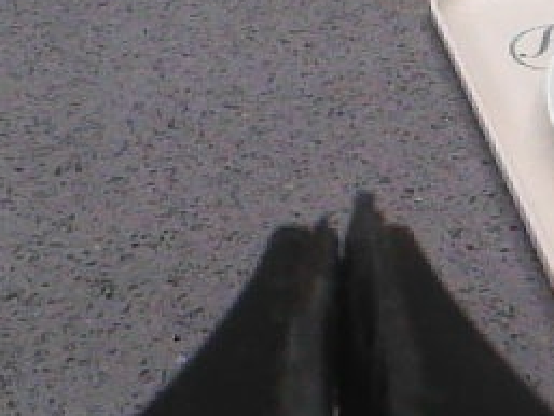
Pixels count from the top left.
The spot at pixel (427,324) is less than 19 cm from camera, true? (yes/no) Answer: yes
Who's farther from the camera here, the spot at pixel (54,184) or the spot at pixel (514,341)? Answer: the spot at pixel (54,184)
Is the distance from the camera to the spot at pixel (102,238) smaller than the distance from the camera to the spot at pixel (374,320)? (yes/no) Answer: no
